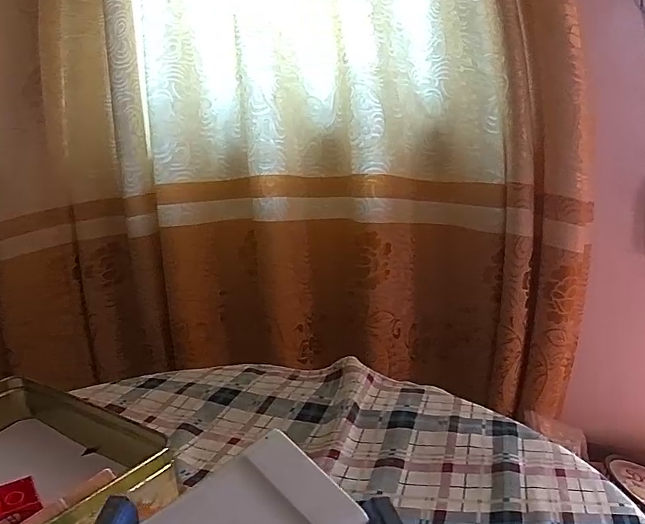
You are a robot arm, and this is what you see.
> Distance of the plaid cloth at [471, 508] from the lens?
24.2 centimetres
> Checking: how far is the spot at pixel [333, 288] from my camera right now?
67.5 centimetres
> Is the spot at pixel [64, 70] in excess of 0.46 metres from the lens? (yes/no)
yes
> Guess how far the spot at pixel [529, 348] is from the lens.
58.8 centimetres
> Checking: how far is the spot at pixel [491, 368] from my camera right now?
61.1 centimetres
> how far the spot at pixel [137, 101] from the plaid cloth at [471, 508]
68.7 centimetres
